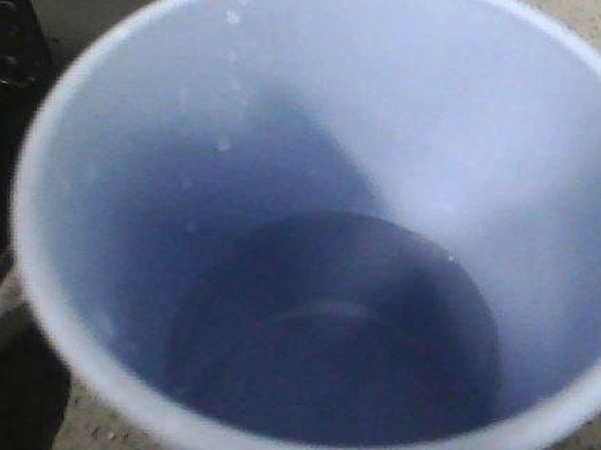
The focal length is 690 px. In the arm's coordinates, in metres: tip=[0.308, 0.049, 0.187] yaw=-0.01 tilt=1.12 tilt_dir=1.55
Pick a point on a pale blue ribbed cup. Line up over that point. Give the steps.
Pale blue ribbed cup: at (442, 148)
Spot straight below the gripper: (341, 444)
Gap right in the picture ≈ 0.020 m
Gap up in the picture ≈ 0.035 m
Picture right, in the arm's axes = (cos(yaw), sin(yaw)) = (cos(-0.01), sin(-0.01)) = (1.000, -0.010)
Picture up, in the arm's axes = (-sin(yaw), cos(yaw)) = (0.010, 1.000)
Move = gap right × picture right + gap up × picture up = 0.020 × (1.000, -0.010) + 0.035 × (0.010, 1.000) = (0.020, 0.035) m
Target = tip + move = (0.308, 0.049) + (0.020, 0.035) = (0.328, 0.084) m
Distance to move = √(0.020² + 0.035²) = 0.040 m
Lined up to begin with (within 0.02 m)? 0.040 ≥ 0.02, so no
